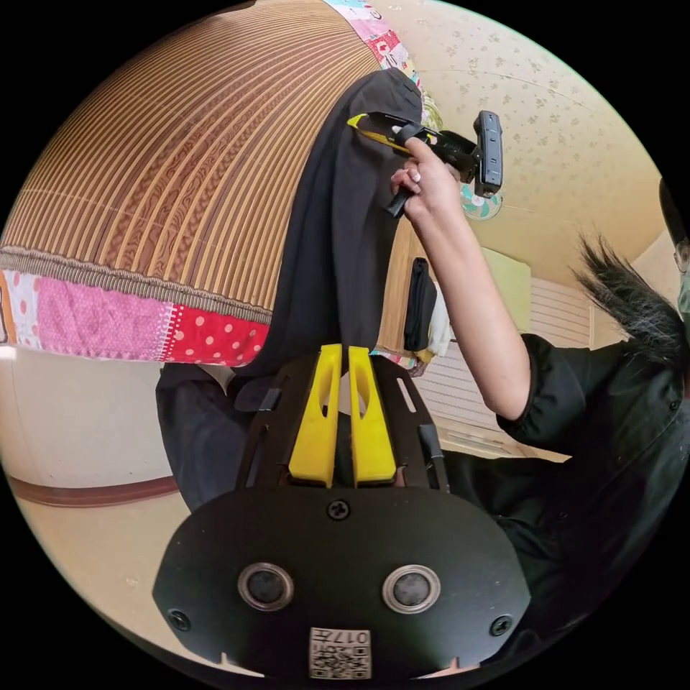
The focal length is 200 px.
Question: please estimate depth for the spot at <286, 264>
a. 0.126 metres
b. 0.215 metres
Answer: b

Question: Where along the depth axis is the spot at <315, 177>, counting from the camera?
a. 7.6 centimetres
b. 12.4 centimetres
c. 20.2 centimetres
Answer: c

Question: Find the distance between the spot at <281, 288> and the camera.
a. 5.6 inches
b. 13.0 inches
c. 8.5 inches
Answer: c

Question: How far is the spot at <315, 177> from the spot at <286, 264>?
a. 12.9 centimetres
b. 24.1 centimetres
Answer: a

